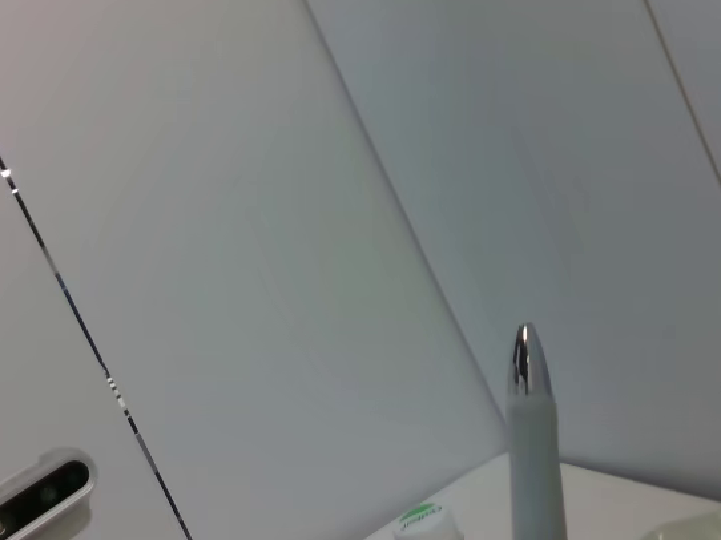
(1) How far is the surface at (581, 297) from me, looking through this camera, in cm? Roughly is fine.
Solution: 70 centimeters
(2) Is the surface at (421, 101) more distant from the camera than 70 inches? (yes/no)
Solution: no
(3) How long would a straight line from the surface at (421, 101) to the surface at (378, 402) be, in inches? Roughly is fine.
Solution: 13 inches
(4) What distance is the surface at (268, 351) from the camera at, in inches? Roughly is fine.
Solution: 34 inches
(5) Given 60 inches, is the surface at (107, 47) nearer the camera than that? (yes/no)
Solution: yes
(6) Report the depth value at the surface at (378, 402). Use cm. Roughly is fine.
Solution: 89 centimeters
